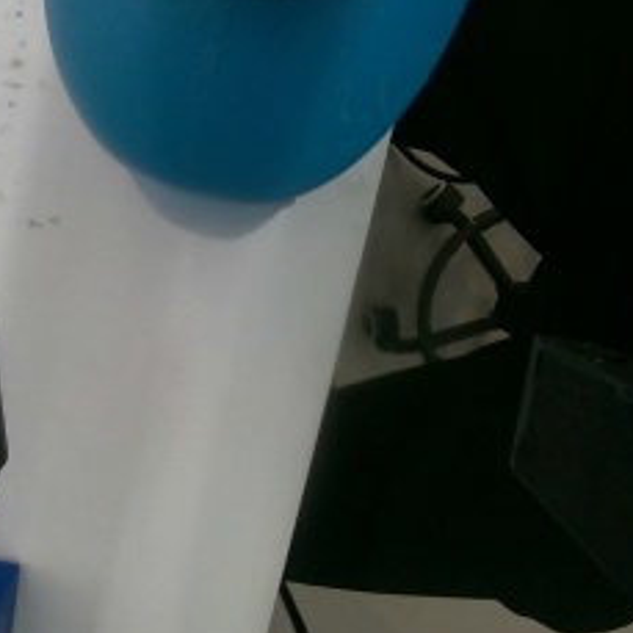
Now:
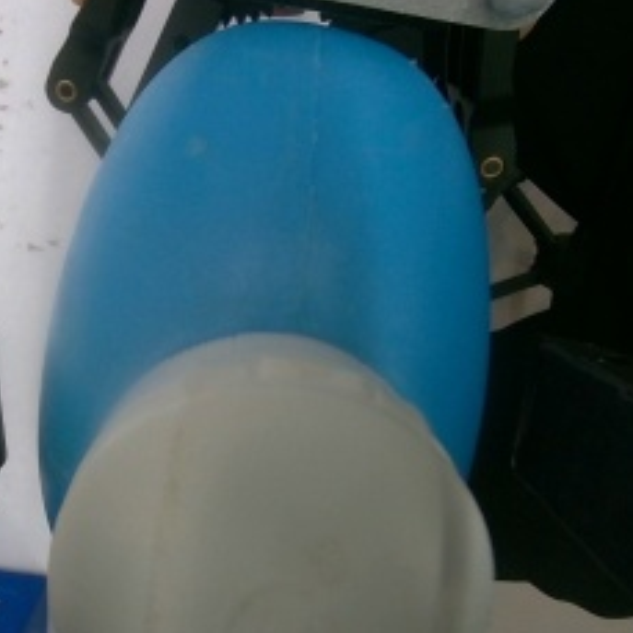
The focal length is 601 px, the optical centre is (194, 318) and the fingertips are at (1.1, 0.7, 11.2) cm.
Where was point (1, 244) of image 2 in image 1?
[2, 218]
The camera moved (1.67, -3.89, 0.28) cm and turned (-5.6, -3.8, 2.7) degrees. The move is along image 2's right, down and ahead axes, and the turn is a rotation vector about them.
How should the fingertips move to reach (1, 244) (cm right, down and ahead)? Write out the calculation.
Same point in image 1: (2, 218)
Lens distortion: small
Without the rotation = (2, 218) rotated by (5.6, 3.8, -2.7) degrees = (36, 167)
Shift in y = 167 − 244 = -77 px
Pixels from centre = 167 − 318 = -151 px
Depth = (focal length × move down − pixels from centre × move ahead) ÷ shift = (601 × (-3.89) − (-151) × 0.28) ÷ (-77) = (-2337.89 − (-42.28)) ÷ (-77) = -2295.61 ÷ (-77) = 29.8 cm
Right of the camera = (x − centre x) × depth ÷ focal length = (1 − 194) × 29.8 ÷ 601 = -9.6 cm
Down from the camera = (y − centre y) × depth ÷ focal length = (244 − 318) × 29.8 ÷ 601 = -3.7 cm
Offset = (right, down, depth) − fingertips = (-9.6, -3.7, 29.8) − (1.1, 0.7, 11.2) = (-10.7, -4.4, 18.6) cm
Between the fingers? no
